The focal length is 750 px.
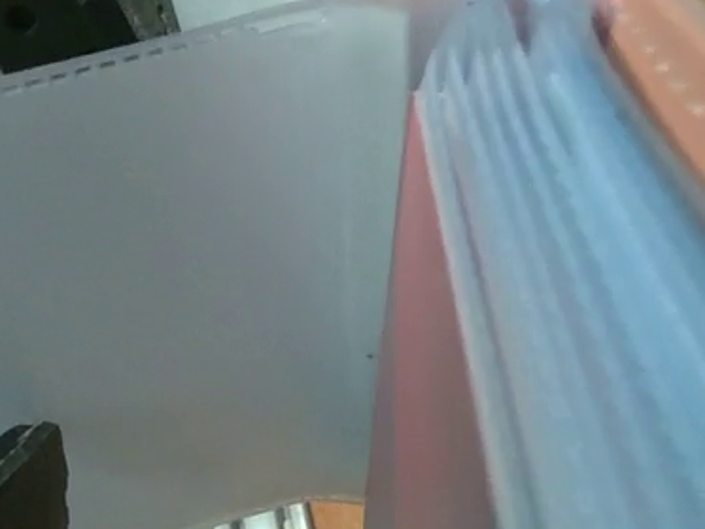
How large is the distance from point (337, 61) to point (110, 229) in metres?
0.04

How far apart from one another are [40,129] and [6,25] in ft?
0.32

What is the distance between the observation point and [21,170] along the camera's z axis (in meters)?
0.09

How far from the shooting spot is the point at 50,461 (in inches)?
3.44

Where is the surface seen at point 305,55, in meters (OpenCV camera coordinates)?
(-0.005, -0.024, 0.084)

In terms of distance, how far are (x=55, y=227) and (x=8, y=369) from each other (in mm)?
26

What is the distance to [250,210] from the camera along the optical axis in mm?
98

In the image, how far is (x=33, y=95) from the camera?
0.258ft

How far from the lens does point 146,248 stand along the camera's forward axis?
0.322 feet

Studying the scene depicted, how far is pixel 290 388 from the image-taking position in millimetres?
125

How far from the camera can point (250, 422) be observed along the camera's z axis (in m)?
0.13

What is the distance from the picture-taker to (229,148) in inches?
3.51

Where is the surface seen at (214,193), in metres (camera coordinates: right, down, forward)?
(-0.018, -0.009, 0.094)

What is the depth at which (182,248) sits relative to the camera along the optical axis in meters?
0.10

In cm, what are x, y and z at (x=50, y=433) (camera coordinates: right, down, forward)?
(-3.6, 2.0, 8.7)

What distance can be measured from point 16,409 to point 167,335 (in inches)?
1.01

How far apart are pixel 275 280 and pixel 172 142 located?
2.9cm
